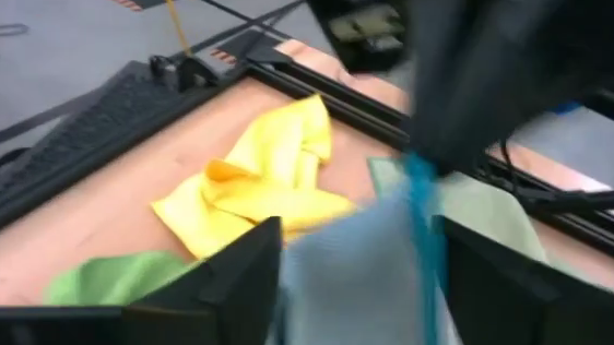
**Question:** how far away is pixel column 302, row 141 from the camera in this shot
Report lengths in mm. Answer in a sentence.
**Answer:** Pixel column 302, row 141 lies at roughly 482 millimetres from the camera.

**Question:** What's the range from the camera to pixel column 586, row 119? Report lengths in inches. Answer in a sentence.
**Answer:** The camera is separated from pixel column 586, row 119 by 93.2 inches.

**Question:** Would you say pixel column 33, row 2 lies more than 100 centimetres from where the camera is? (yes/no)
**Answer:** yes

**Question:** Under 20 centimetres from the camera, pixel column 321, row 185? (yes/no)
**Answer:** no

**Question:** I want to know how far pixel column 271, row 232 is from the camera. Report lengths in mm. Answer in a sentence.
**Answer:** From where the picture was taken, pixel column 271, row 232 is about 93 millimetres away.

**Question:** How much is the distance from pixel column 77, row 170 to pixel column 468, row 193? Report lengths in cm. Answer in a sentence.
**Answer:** The distance from pixel column 77, row 170 to pixel column 468, row 193 is 44.9 centimetres.

